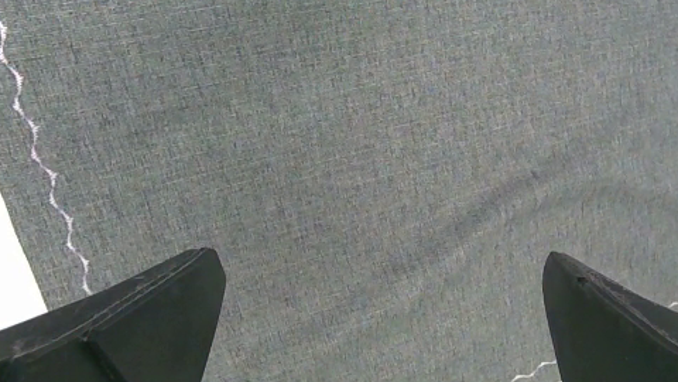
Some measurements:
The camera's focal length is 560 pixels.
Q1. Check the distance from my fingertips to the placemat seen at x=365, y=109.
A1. 0.171 m

